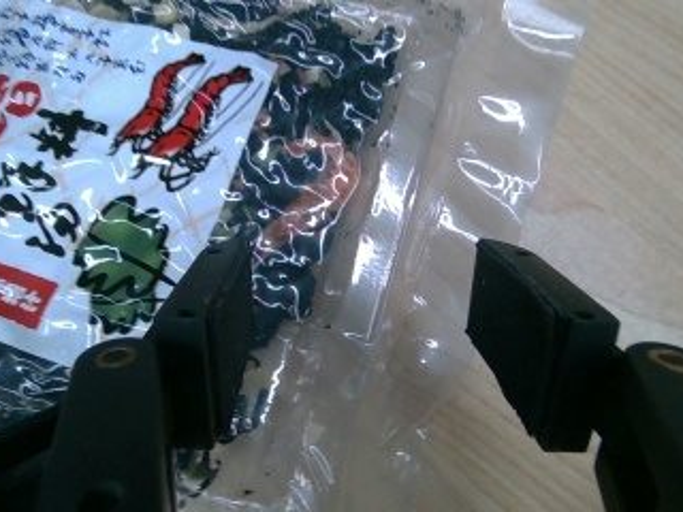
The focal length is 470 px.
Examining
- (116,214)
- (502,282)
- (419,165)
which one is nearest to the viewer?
(502,282)

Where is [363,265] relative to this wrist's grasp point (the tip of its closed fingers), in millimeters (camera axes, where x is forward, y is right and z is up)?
(29, 3, 4)

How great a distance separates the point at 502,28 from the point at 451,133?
41 mm

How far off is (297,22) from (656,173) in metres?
0.12

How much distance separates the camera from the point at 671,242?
143mm

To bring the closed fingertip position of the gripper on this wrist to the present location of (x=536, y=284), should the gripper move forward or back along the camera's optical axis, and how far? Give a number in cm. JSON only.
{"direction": "back", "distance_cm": 3.2}

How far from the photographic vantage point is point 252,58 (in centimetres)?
13.5

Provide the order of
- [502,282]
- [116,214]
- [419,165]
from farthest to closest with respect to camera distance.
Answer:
[419,165] → [116,214] → [502,282]

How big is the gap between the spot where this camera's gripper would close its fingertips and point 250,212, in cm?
3.8

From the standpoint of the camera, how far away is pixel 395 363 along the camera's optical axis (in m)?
0.14

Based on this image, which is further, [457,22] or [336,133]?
[457,22]

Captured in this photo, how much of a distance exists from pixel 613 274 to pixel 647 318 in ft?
0.05

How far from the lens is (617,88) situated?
151 mm

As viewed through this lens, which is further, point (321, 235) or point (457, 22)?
point (457, 22)

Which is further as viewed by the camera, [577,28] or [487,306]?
[577,28]

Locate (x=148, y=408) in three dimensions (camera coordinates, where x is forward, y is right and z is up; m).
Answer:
(0.056, -0.024, -0.019)

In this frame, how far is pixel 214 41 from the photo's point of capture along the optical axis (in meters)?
0.14

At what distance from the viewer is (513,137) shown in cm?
14.9

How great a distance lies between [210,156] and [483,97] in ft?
0.29

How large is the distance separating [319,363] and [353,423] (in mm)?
19

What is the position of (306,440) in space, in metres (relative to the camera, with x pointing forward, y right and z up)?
(0.133, -0.010, -0.053)

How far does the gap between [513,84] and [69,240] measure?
142 millimetres

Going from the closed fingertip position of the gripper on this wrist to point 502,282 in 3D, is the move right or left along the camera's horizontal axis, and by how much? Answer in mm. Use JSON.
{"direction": "right", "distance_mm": 27}

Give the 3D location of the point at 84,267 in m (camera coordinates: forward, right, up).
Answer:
(0.121, -0.069, -0.003)

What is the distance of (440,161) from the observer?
0.484 feet

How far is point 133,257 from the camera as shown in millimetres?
123

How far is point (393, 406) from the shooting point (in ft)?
0.44
